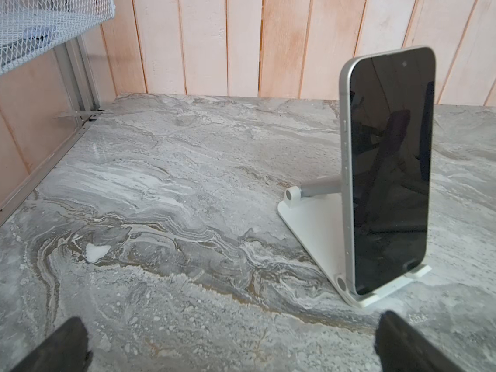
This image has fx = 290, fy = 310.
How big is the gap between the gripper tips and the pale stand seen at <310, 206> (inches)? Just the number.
7.9
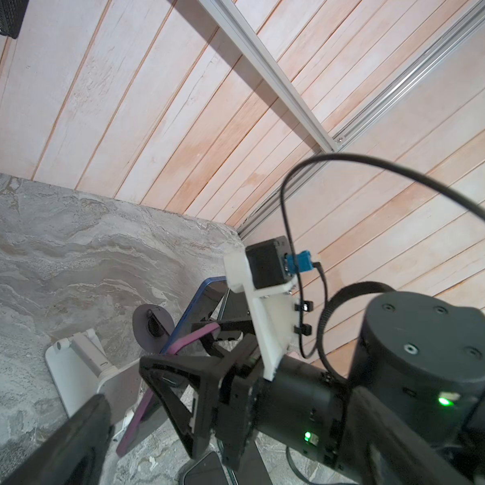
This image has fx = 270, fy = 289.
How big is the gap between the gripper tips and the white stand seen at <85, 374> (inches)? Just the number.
12.6
